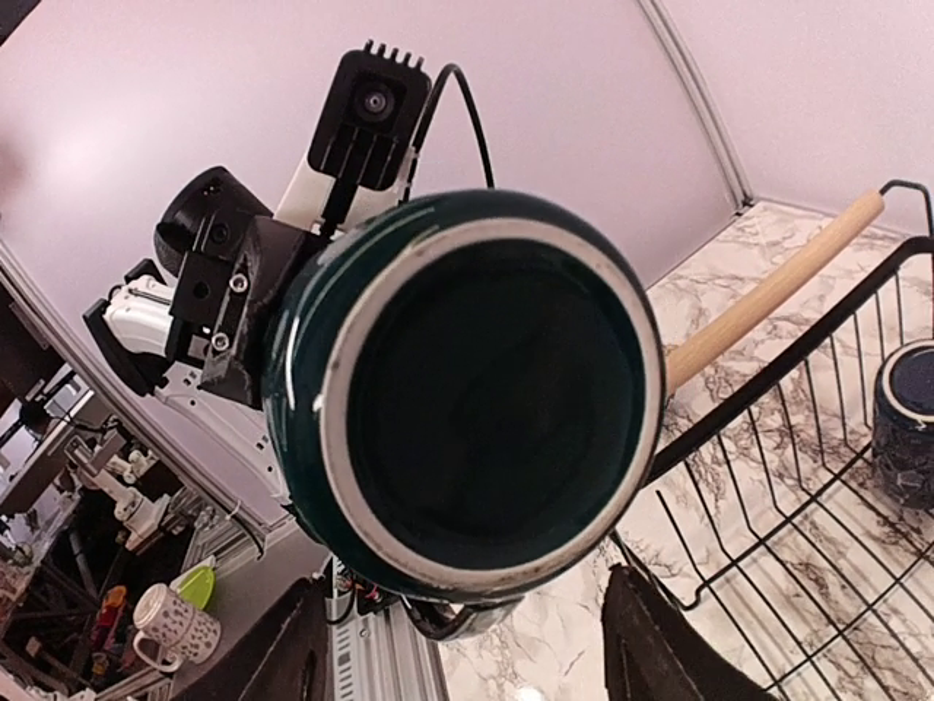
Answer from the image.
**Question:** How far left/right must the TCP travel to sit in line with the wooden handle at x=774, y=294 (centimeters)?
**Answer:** Right by 18.5 cm.

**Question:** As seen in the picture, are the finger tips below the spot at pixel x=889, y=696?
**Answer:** No.

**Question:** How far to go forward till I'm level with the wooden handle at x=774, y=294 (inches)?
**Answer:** 6.9 in.

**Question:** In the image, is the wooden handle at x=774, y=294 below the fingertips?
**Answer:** No.

